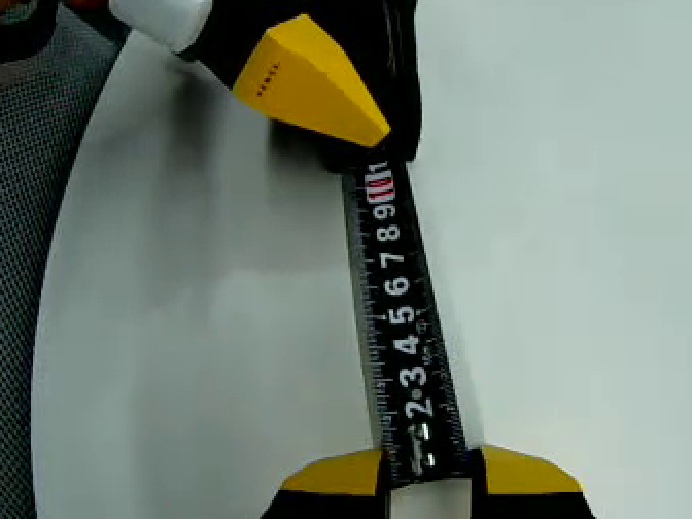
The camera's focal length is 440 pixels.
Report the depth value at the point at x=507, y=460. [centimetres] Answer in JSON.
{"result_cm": 9.1}

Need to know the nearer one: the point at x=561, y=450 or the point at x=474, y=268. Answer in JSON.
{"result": "point at x=561, y=450"}

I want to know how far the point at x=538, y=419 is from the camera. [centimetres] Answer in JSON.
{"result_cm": 12.6}

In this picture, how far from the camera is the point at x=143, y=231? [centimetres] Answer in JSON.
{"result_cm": 19.7}

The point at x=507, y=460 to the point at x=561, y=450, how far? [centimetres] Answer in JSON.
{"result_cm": 4.5}

